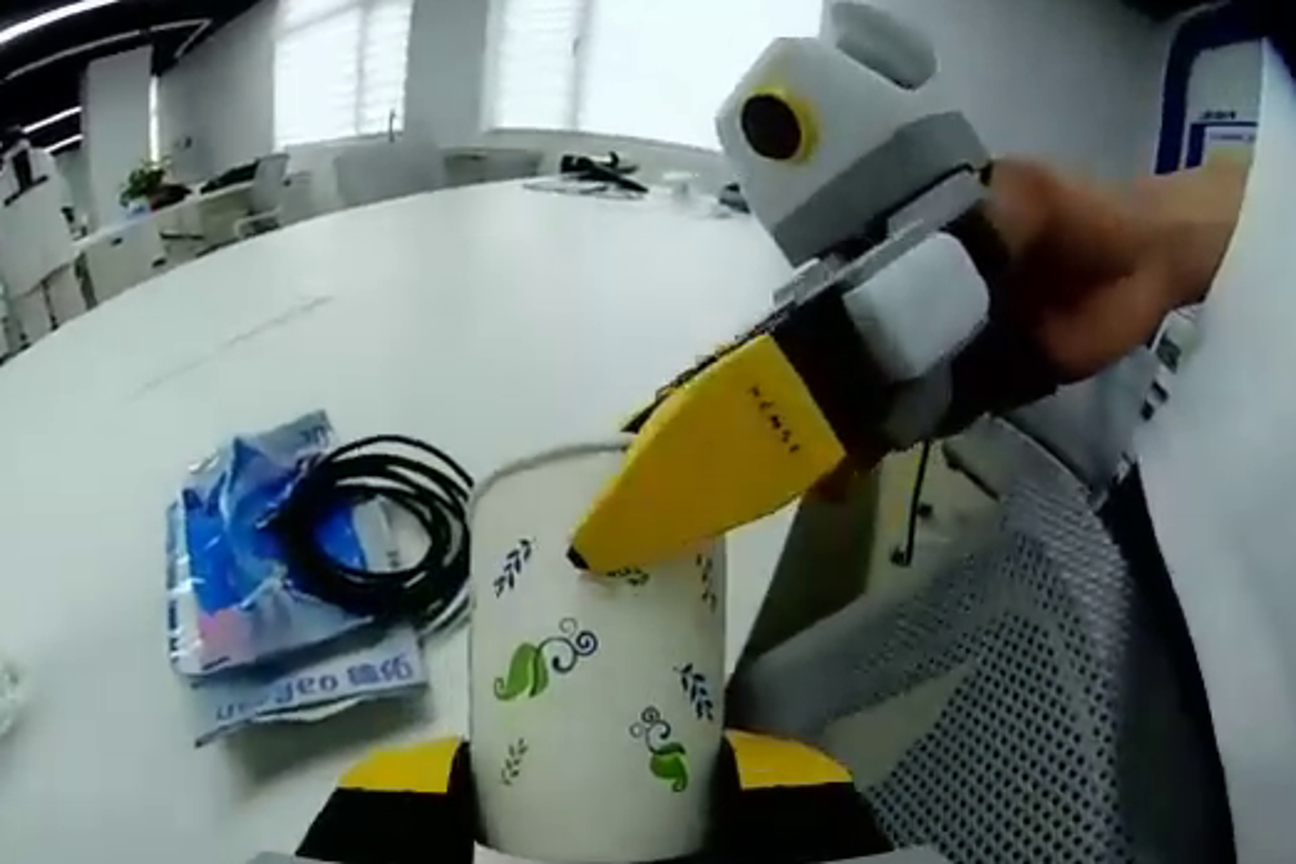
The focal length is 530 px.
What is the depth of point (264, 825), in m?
0.151
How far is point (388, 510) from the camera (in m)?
0.284
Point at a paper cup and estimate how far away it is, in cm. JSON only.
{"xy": [594, 669], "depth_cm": 9.3}
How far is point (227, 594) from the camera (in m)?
0.206
